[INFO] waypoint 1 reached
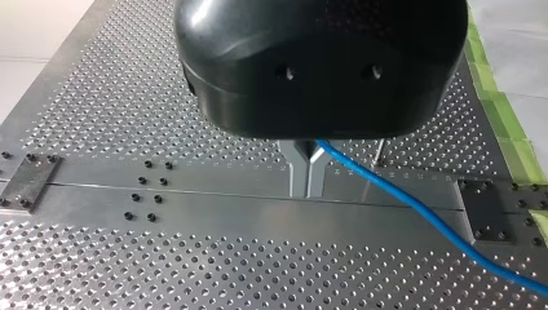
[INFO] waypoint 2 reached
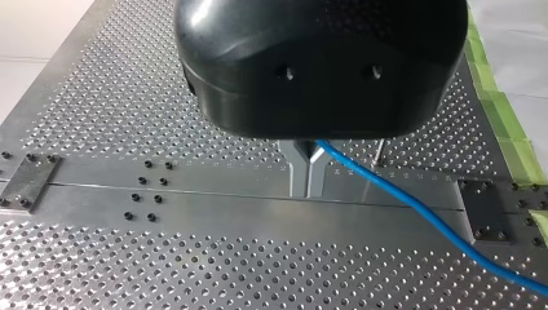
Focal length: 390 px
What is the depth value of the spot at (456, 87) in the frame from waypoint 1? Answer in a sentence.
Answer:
I'd say 0.711 m.
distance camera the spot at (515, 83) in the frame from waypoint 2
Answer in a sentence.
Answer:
The camera is 0.725 m from the spot at (515, 83) in the frame from waypoint 2.
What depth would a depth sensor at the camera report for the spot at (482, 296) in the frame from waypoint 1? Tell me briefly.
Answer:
Somewhere near 0.457 m.
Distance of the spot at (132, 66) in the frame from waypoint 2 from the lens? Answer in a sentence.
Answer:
That's 0.732 m.
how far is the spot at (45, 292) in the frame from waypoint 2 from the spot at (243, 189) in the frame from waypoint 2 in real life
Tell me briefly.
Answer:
About 0.264 m apart.
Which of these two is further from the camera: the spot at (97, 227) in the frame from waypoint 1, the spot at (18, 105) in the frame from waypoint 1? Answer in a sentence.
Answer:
The spot at (18, 105) in the frame from waypoint 1 lies farther out.
